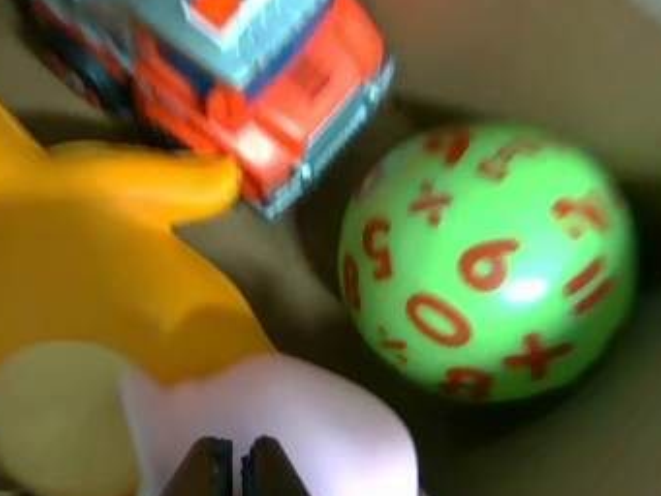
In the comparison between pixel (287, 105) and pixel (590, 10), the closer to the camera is pixel (590, 10).
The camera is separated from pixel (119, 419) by 11.5 cm.
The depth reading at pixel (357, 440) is 10.4 cm.
